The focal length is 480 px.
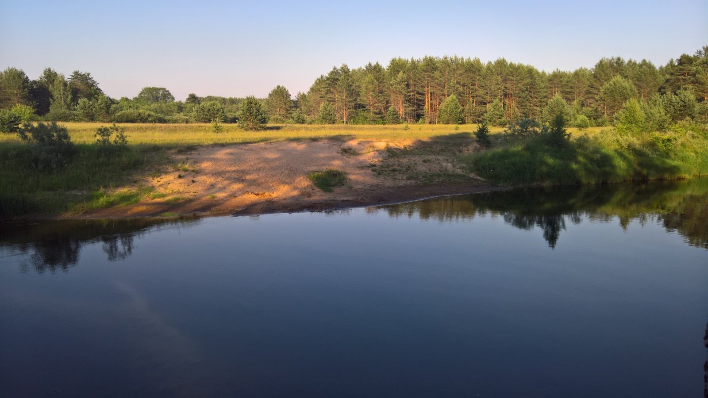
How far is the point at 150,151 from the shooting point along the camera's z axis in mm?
21656

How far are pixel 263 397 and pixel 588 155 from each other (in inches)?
993

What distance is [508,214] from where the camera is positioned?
17.1m

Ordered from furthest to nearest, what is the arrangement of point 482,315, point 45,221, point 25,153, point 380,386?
point 25,153
point 45,221
point 482,315
point 380,386

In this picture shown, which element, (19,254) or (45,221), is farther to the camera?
(45,221)

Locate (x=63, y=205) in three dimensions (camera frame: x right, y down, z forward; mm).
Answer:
(-9714, 215, 16125)

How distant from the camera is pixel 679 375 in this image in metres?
6.48

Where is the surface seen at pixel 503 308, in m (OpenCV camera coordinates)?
(2.64, 1.94, 8.52)

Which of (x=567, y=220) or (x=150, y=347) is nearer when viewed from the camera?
(x=150, y=347)

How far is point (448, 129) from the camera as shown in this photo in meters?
45.2

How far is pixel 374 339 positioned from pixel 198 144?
19369 mm

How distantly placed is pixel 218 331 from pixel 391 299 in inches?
122

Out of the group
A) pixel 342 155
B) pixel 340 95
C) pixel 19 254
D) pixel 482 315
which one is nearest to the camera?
pixel 482 315

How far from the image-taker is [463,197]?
20.4 meters

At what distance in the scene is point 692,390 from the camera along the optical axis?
6141 mm

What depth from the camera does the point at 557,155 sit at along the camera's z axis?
2575 cm

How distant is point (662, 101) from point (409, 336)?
49944mm

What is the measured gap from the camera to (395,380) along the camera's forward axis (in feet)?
20.4

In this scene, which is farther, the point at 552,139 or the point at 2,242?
the point at 552,139

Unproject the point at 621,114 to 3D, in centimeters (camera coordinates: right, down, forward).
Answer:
(2153, -679, 3881)

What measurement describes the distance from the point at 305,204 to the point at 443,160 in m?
10.4

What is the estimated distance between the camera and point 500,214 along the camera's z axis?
17.1m

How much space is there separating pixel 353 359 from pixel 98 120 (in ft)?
164
